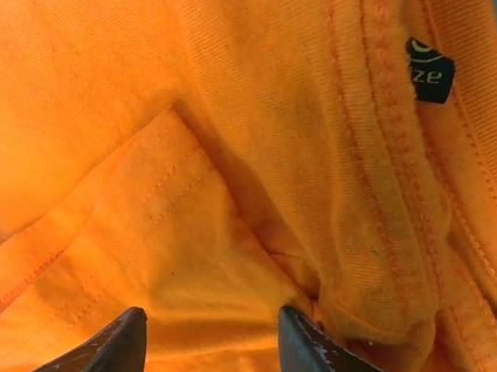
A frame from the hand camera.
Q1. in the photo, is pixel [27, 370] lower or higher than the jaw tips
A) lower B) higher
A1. A

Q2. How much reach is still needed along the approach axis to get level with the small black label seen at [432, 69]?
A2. 1.1 centimeters.

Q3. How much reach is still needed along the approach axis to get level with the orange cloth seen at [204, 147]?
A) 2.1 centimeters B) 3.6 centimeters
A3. A

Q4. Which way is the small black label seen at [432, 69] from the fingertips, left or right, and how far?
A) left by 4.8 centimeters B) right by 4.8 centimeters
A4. B

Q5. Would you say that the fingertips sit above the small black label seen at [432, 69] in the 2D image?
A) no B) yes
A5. A

